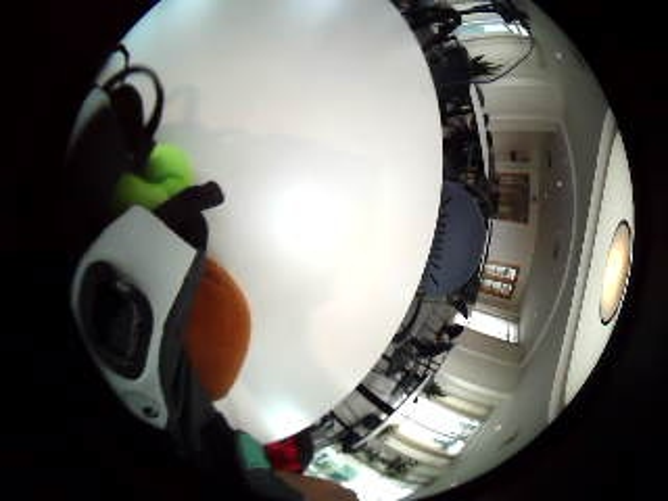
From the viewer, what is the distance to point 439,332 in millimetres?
3044

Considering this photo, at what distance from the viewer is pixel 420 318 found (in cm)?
327.4
